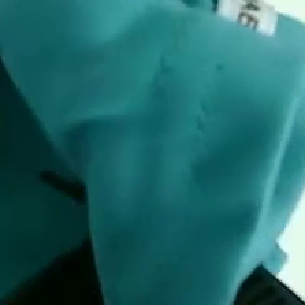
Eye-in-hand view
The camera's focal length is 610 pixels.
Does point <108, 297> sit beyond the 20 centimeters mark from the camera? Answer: no
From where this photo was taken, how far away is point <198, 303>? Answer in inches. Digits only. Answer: 4.1
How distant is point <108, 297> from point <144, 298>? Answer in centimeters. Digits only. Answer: 0.7
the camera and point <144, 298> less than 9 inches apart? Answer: yes
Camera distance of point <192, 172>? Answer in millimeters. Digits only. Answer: 107
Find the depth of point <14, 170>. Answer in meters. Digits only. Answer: 0.141
